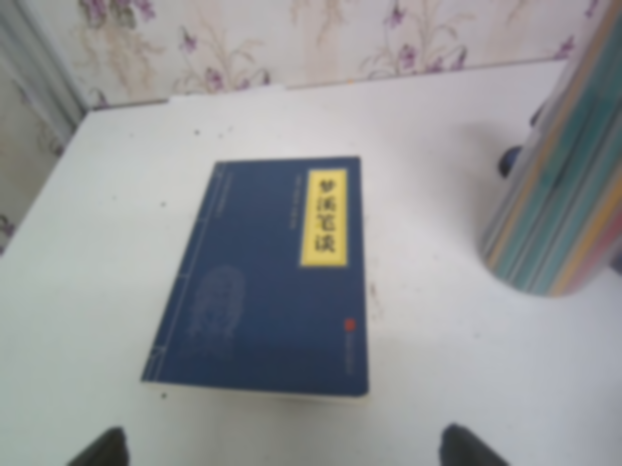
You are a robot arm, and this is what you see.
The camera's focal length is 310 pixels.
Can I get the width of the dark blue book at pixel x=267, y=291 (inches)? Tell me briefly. Looks like 5.1 in.
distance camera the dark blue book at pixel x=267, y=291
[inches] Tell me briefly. About 8.1 in.
